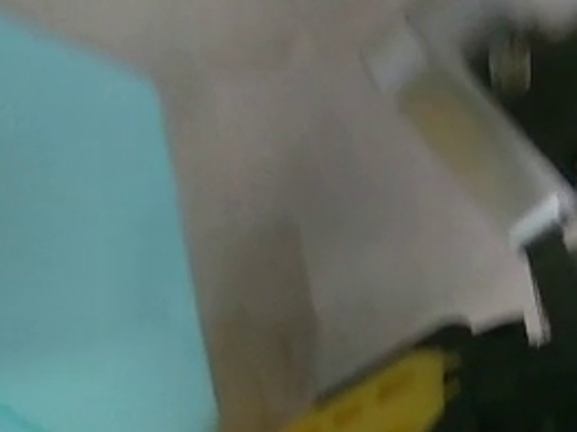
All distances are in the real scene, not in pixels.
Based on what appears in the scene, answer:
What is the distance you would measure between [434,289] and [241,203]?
0.253 feet

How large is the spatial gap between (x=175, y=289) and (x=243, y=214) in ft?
0.079

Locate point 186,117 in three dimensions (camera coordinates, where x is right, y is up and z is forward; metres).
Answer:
(-0.020, 0.019, 0.173)

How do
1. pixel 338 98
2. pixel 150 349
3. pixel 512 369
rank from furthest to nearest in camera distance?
pixel 338 98
pixel 150 349
pixel 512 369

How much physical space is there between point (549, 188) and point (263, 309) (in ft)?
0.265

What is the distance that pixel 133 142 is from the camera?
0.163 meters

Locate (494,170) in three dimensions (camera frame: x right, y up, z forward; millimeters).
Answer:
(29, 6, 127)

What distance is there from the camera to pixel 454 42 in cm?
12.4

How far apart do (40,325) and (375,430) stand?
6.4 cm

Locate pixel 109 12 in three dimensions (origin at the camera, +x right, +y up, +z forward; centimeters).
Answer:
(-3.2, 3.6, 15.9)

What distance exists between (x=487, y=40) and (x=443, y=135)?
0.014 metres

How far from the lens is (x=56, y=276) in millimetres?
151

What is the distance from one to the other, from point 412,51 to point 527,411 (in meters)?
0.059

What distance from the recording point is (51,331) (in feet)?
0.494

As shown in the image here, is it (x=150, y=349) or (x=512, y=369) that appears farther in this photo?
(x=150, y=349)

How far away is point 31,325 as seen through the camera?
14.8 cm

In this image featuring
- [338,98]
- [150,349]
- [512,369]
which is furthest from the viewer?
[338,98]

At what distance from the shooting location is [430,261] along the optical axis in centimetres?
23.6

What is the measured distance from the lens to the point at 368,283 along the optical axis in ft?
0.712

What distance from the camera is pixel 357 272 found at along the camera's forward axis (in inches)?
8.42

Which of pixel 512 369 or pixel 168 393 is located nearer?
pixel 512 369

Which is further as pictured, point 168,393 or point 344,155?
point 344,155

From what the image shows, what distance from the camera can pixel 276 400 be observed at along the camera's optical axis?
195mm
